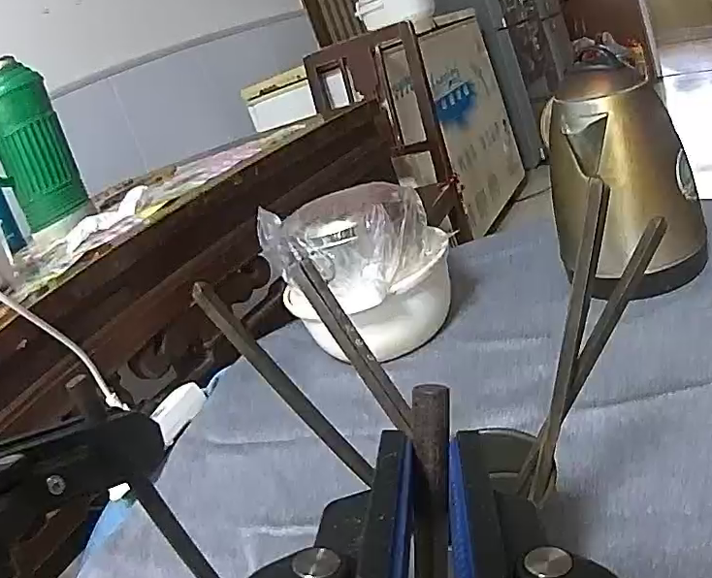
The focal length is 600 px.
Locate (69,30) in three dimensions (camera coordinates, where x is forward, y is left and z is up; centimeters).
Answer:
(158.7, 91.6, 79.5)

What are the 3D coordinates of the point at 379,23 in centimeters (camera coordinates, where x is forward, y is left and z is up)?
(233.8, -8.0, 111.5)

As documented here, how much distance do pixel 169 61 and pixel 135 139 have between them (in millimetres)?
337

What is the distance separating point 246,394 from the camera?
64.5 centimetres

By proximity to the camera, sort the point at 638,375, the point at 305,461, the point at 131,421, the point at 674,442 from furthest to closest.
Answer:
the point at 305,461
the point at 638,375
the point at 674,442
the point at 131,421

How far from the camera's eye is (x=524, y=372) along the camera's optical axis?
0.504 meters

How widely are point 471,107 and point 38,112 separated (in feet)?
6.063

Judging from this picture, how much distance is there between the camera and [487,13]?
8.766 feet

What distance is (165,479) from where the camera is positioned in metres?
0.550

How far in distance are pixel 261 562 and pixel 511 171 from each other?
8.334 feet

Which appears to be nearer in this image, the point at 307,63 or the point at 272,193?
the point at 272,193

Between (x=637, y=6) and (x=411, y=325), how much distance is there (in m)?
4.416

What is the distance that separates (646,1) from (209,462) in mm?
5060

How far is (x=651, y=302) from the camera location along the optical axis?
0.518m

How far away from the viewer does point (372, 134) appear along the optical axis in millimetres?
1037

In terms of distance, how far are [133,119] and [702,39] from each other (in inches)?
178.19

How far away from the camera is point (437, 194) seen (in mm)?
1652

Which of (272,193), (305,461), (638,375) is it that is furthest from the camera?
(272,193)

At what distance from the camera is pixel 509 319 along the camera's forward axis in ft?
1.937

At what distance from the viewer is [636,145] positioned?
48.2cm

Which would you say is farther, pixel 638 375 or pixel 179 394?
pixel 179 394

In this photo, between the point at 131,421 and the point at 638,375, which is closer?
the point at 131,421

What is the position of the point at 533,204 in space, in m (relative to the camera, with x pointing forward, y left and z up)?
(2.559, -0.784, 0.380)
